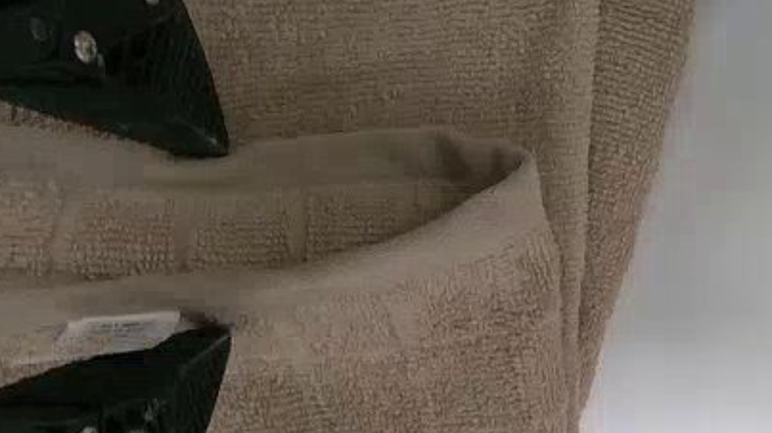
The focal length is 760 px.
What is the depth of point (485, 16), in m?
0.222
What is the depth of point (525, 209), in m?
0.217
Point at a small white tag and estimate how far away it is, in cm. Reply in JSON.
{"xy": [90, 336], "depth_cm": 19.8}
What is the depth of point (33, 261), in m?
0.199
